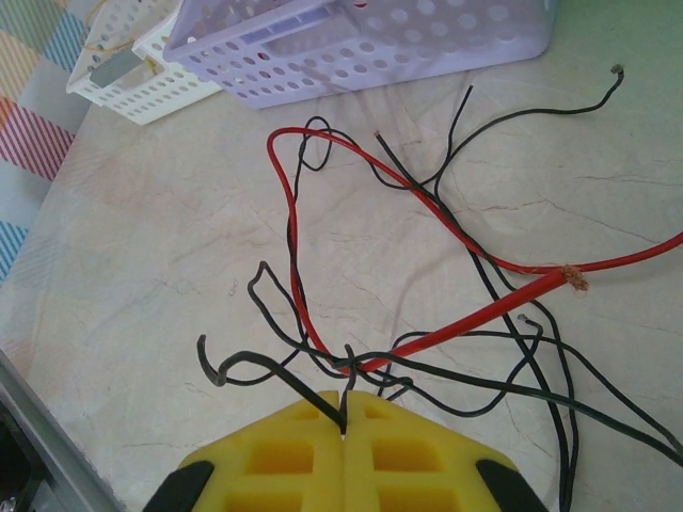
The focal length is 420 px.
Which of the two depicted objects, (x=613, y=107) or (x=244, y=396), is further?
(x=244, y=396)

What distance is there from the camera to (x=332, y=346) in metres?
0.23

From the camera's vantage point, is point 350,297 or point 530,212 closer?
point 530,212

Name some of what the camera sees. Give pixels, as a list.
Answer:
- red cable (470, 318)
- black cable (314, 399)

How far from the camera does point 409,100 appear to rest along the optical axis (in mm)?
258

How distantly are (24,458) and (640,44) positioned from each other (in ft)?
1.75

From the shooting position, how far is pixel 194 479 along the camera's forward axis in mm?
60

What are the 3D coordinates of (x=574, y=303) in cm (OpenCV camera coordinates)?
(9.5, 1.8, 16.7)

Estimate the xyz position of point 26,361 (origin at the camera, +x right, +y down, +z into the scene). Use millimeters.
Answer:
(-348, 116, 465)

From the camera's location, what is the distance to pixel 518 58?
0.22 m

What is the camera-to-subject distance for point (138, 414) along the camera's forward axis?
0.31 meters

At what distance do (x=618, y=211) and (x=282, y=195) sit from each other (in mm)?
203

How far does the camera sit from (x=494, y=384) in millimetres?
173

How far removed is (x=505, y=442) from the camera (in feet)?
0.54

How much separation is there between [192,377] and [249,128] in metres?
0.21

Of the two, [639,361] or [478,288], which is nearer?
[639,361]

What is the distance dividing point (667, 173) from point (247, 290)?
0.767 feet

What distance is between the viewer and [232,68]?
11.48 inches
